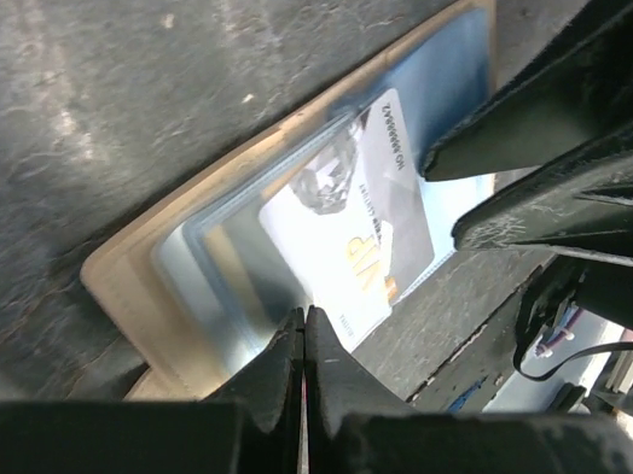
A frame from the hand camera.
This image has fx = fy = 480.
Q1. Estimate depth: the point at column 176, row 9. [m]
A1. 0.095 meters

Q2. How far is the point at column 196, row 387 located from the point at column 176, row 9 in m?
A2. 0.096 meters

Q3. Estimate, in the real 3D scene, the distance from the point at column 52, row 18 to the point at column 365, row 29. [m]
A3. 0.082 meters

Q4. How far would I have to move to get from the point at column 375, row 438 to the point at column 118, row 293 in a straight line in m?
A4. 0.088 meters

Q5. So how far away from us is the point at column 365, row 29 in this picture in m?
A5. 0.134 meters

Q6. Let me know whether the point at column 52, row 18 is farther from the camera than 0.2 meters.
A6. nope

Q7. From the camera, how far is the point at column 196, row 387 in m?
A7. 0.132 meters

